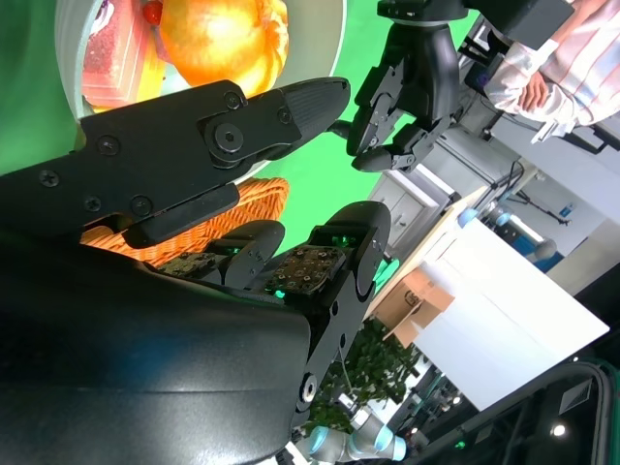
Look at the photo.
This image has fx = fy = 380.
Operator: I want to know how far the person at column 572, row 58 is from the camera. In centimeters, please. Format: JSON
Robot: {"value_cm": 102.6}
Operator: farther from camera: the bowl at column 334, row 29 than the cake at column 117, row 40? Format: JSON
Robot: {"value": true}
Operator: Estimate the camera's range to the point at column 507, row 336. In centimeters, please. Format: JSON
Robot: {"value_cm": 245.5}
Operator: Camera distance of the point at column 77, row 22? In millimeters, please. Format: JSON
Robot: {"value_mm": 166}
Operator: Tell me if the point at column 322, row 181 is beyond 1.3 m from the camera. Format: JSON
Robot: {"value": false}
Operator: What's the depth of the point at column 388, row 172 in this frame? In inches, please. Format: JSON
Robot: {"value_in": 90.9}
